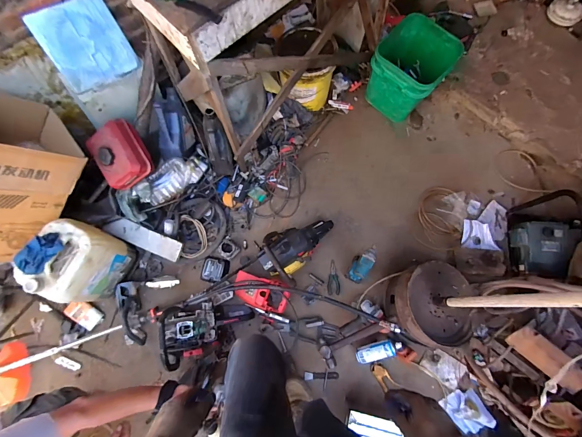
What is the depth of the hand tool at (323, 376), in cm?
129.7
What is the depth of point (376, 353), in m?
1.217
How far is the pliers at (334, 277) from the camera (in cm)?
139.2
